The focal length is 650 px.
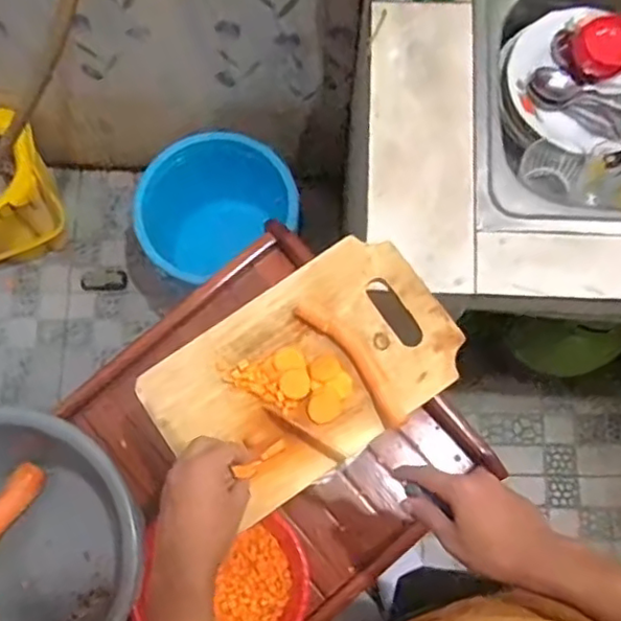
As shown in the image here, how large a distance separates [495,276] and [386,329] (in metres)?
0.217

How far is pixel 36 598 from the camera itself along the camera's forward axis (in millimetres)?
754

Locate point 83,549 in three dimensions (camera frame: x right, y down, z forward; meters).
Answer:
(-0.286, 0.302, 0.786)

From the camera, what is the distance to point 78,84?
1.289m

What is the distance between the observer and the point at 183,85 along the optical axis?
4.177ft

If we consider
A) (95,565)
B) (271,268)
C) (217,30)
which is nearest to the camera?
(95,565)

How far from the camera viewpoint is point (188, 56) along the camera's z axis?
1199 mm

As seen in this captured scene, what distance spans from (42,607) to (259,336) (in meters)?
0.447

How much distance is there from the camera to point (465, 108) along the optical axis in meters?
0.867

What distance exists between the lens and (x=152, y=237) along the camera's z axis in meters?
1.244

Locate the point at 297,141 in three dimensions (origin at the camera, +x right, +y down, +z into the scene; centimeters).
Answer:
(-2.8, -33.5, 138.0)

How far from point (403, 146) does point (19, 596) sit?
2.378 ft

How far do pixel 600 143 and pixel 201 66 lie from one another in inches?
27.10

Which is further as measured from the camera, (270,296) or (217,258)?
(217,258)

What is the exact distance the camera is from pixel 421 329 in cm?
65.5

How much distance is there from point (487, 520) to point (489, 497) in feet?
0.076

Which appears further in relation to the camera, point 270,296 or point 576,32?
point 576,32

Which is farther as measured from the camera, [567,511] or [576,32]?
[567,511]

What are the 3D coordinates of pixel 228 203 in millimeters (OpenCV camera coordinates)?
(-158, -198, 1278)

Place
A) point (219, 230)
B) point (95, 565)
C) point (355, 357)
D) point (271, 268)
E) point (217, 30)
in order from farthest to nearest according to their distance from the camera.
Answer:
point (219, 230) → point (217, 30) → point (271, 268) → point (95, 565) → point (355, 357)

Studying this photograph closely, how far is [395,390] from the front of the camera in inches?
24.58

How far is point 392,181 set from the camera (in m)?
0.840

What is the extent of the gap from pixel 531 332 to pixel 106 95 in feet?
3.259
